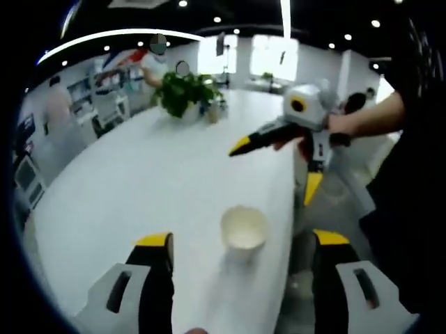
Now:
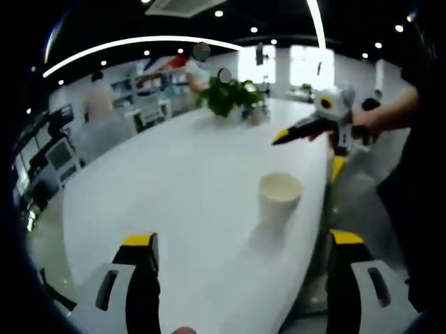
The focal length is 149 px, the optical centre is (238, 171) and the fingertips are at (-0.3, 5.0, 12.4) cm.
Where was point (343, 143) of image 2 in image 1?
[319, 156]
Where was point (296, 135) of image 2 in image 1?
[259, 143]
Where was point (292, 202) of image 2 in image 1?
[259, 246]
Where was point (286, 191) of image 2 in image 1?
[251, 232]
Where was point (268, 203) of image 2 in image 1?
[233, 248]
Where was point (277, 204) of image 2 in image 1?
[242, 249]
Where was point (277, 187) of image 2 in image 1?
[241, 225]
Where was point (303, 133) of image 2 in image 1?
[268, 142]
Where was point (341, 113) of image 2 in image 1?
[317, 118]
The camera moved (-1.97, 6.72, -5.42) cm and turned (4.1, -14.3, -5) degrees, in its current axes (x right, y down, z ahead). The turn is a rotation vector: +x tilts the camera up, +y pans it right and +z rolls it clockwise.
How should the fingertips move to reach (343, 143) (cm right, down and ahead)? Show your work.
Match in image 1: (319, 156)
Lens distortion: too large to triangulate
Depth by eye: about 22.0 cm
Right of the camera: about 19.1 cm
Down from the camera: about -5.1 cm
From the fingertips = (right, down, depth) - fingertips = (19.1, -5.1, 22.0) - (-0.3, 5.0, 12.4) = (19.4, -10.1, 9.6) cm
If I closed now, would that point be between the fingertips? no
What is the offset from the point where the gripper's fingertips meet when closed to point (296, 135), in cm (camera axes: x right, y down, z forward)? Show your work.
Match in image 1: (259, 143)
Lens distortion: too large to triangulate
Depth by eye: about 30.7 cm
Right of the camera: about 12.8 cm
Down from the camera: about -8.0 cm
From the fingertips = (right, down, depth) - fingertips = (12.8, -8.0, 30.7) - (-0.3, 5.0, 12.4) = (13.1, -13.0, 18.3) cm
If I closed now, would that point be between the fingertips? no
